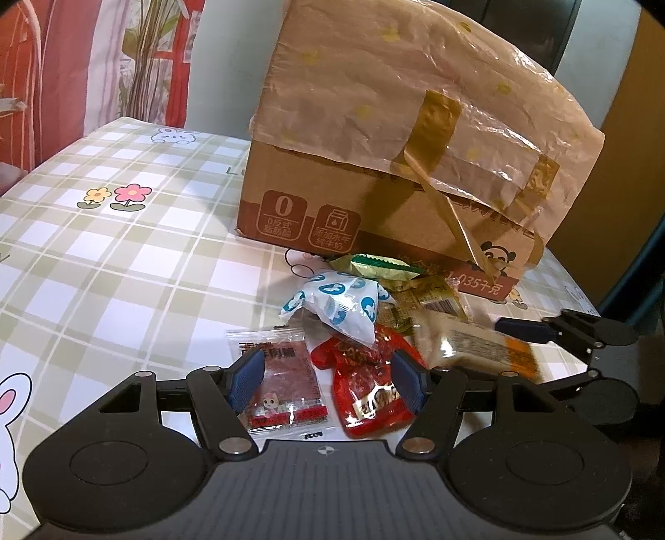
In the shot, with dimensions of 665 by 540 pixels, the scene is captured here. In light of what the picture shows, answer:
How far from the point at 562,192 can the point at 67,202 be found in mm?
474

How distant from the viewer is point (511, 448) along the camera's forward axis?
0.052 meters

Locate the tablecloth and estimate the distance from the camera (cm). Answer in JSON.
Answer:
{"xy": [116, 249], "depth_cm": 20.6}

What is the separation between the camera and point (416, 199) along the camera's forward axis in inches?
9.05

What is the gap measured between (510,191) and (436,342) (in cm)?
14.2

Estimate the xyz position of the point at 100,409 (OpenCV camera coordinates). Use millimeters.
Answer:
(-62, 35, 64)

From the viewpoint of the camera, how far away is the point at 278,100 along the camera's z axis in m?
0.181

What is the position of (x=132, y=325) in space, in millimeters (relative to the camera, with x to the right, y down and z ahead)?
(-122, 27, 168)

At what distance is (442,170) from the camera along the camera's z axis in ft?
0.690

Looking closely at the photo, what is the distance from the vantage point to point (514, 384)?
7.9 centimetres

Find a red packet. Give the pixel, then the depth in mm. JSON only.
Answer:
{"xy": [365, 390], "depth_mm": 171}

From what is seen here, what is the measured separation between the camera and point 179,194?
0.930 feet

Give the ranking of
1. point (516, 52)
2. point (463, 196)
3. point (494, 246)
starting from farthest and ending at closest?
point (494, 246) → point (463, 196) → point (516, 52)

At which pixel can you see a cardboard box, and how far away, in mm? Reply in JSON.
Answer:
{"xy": [399, 137], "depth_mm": 196}

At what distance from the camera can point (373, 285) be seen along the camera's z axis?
0.204 metres

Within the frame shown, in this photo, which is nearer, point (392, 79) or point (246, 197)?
point (392, 79)

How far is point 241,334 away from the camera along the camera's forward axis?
0.191 metres

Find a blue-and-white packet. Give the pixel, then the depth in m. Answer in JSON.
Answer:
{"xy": [341, 309], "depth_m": 0.180}

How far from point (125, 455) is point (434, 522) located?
0.063 meters

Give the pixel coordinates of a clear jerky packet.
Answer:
(286, 390)

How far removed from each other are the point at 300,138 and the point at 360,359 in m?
0.152
